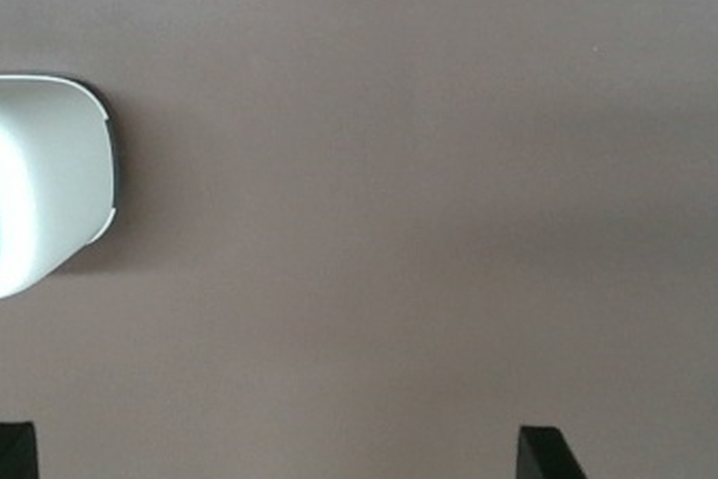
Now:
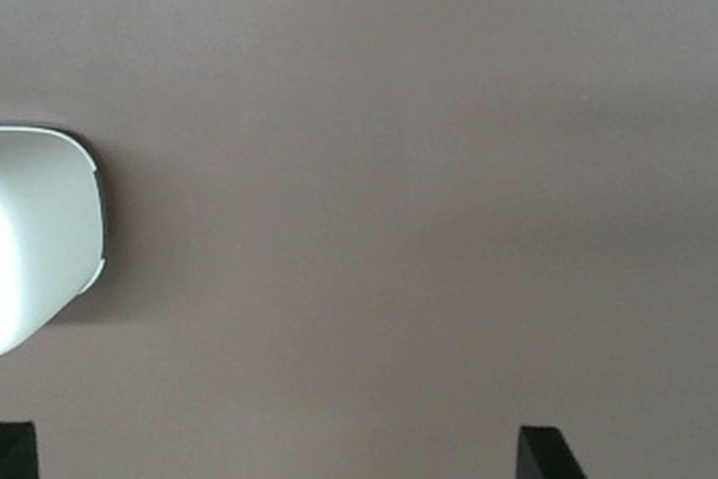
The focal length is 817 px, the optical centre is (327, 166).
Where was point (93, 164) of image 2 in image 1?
[105, 113]
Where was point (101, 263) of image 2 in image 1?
[112, 211]
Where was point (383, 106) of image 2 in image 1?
[393, 57]
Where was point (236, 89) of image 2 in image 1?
[247, 39]
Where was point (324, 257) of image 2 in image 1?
[333, 208]
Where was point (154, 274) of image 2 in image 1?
[164, 224]
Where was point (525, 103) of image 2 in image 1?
[535, 55]
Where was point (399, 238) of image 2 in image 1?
[409, 189]
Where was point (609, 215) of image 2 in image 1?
[618, 168]
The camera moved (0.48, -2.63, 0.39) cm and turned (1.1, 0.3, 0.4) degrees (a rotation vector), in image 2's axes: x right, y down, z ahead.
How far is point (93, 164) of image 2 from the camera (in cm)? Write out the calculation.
Match in image 1: (105, 113)
Lens distortion: small
Without the rotation = (105, 113) rotated by (-1.1, -0.3, -0.4) degrees = (100, 130)
Disparity in y = 130 - 164 = -34 px
Pixels from centre = 130 - 166 = -36 px
Depth = (focal length × move down - pixels from centre × move ahead) / disparity = (817 × (-2.63) - (-36) × 0.39) / (-34) = (-2148.71 - (-14.04)) / (-34) = -2134.67 / (-34) = 62.8 cm
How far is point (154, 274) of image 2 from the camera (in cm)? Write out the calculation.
Match in image 1: (164, 224)
Lens distortion: small
Without the rotation = (164, 224) rotated by (-1.1, -0.3, -0.4) degrees = (160, 241)
Disparity in y = 241 - 274 = -33 px
Pixels from centre = 241 - 166 = 75 px
Depth = (focal length × move down - pixels from centre × move ahead) / disparity = (817 × (-2.63) - 75 × 0.39) / (-33) = (-2148.71 - 29.25) / (-33) = -2177.96 / (-33) = 66.0 cm
